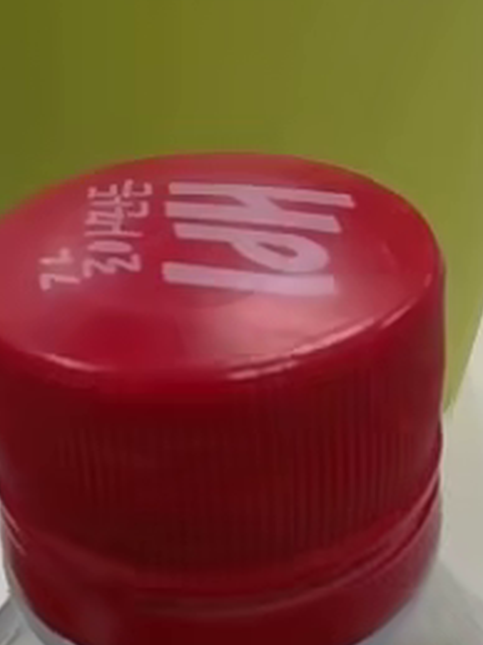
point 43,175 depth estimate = 9.5 in
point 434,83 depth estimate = 8.8 in
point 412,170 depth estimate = 9.4 in
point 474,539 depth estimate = 11.9 in
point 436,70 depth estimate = 8.8 in
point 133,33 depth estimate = 8.0 in
